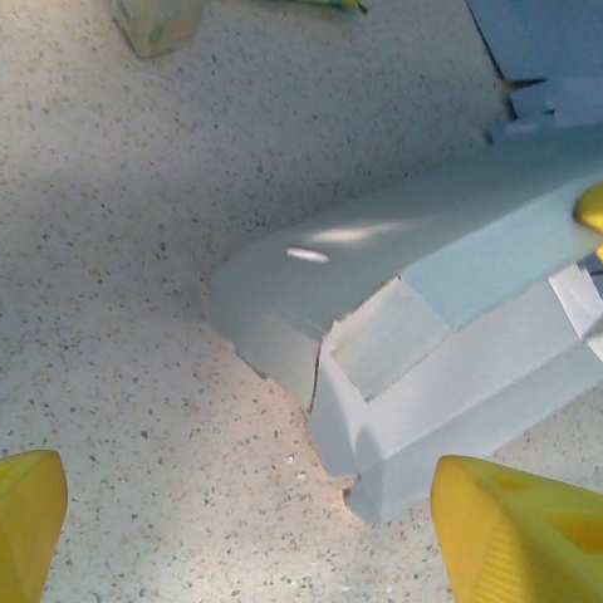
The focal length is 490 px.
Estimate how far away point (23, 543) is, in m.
0.08
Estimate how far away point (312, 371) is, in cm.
17.7
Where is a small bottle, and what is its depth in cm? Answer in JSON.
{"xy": [158, 25], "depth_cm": 28.5}
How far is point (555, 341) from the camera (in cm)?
32.9
